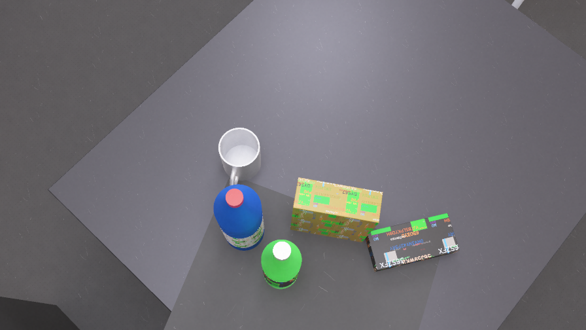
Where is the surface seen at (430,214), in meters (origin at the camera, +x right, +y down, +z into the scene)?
(0.311, 0.112, 1.271)

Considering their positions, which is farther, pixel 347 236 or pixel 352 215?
pixel 347 236

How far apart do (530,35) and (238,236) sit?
912mm

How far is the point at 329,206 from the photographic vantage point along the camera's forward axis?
104.4cm

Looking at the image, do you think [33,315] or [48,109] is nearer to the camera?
[33,315]

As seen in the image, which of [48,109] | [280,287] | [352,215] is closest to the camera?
[352,215]

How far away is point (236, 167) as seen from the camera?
3.898 ft

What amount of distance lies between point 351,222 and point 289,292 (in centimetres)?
24.7

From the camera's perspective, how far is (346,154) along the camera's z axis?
1.308 m

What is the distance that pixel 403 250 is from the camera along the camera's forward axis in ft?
3.964

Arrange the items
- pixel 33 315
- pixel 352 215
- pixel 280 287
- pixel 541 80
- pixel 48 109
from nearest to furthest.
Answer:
pixel 352 215
pixel 280 287
pixel 541 80
pixel 33 315
pixel 48 109

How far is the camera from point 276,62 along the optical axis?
1374mm

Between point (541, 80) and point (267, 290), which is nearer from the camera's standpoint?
point (267, 290)

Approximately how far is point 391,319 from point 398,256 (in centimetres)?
13.5

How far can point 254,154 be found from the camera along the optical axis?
1.297m

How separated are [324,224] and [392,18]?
598 mm

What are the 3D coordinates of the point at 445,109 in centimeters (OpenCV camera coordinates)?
(36.6, -13.5, 134.9)

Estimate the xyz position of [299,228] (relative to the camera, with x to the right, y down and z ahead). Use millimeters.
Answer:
(14, 139, 1224)

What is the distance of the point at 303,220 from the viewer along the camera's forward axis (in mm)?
1138

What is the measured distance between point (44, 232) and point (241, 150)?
0.997 meters

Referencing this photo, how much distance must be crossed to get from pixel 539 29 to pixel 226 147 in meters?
0.846

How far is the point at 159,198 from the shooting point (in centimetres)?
126.5

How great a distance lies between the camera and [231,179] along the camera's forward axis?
3.903 ft
